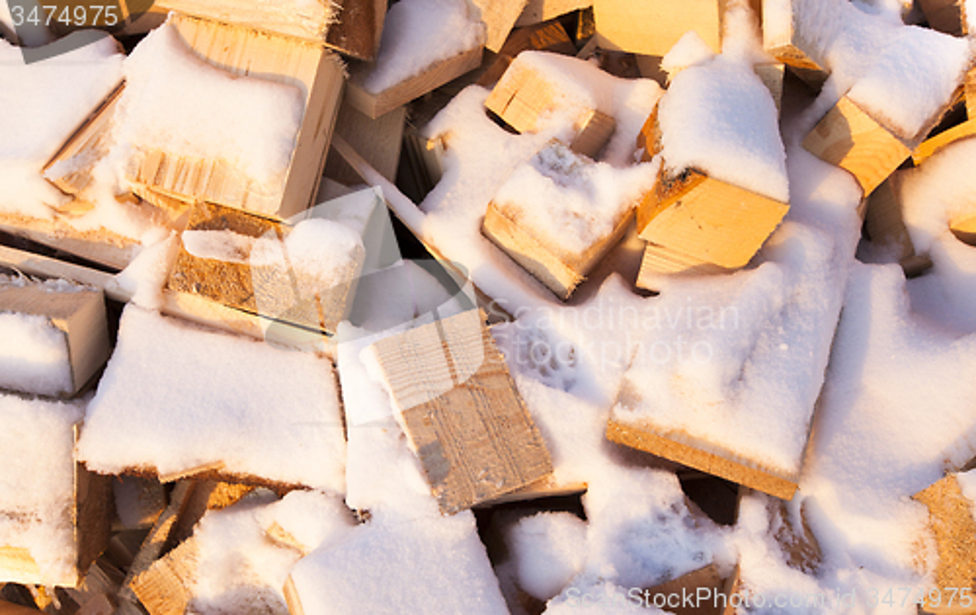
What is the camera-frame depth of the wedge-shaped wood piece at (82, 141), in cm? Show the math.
Edge pixels: (125, 83), (43, 176)
Physical size across the line of sight ≈ 12.0 cm
Apparent size = √((125 − 43)² + (176 − 83)²) = 124 px
Focal length ≈ 1480 px
Distance = focal length × physical size ÷ apparent size = 1480 × 12.0 ÷ 124 = 143.2 cm
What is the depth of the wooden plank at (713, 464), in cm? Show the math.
Edge pixels: (608, 424), (797, 487)
Physical size across the line of sight ≈ 17.8 cm
Apparent size = √((797 − 608)² + (487 − 424)²) = 199 px
Distance = focal length × physical size ÷ apparent size = 1480 × 17.8 ÷ 199 = 132.4 cm
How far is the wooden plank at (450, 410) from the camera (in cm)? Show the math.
Edge pixels: (419, 325), (497, 497)
Physical size across the line of sight ≈ 17.2 cm
Apparent size = √((497 − 419)² + (497 − 325)²) = 189 px
Distance = focal length × physical size ÷ apparent size = 1480 × 17.2 ÷ 189 = 134.7 cm
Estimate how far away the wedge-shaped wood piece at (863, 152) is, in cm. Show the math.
Edge pixels: (821, 118), (890, 173)
Physical size across the line of sight ≈ 8.4 cm
Apparent size = √((890 − 821)² + (173 − 118)²) = 88 px
Distance = focal length × physical size ÷ apparent size = 1480 × 8.4 ÷ 88 = 141.3 cm
